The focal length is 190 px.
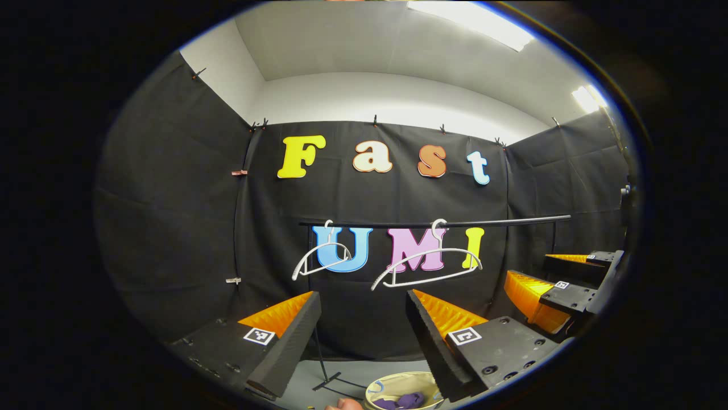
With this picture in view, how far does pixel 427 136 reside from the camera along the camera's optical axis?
110.1 centimetres

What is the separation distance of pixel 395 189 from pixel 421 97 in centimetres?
131.9

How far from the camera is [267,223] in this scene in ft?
3.15

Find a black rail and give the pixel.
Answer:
(501, 222)

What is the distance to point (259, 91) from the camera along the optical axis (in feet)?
4.67

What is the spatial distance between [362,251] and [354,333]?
0.63 metres

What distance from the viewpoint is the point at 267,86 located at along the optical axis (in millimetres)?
1452

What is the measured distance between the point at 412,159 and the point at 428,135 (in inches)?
10.16

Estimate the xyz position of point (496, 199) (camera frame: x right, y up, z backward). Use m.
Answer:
(0.933, 0.068, -1.026)

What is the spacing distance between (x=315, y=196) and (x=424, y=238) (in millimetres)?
675

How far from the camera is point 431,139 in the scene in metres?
1.10

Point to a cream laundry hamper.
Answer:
(382, 384)

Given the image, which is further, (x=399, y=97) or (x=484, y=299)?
(x=399, y=97)

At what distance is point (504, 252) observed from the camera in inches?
39.15

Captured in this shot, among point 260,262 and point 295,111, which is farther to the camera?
point 295,111

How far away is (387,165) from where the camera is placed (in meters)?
1.05

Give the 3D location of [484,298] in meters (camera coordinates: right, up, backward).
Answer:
(0.889, -0.753, -0.955)

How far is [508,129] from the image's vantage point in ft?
4.78

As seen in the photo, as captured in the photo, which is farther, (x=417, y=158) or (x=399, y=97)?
(x=399, y=97)
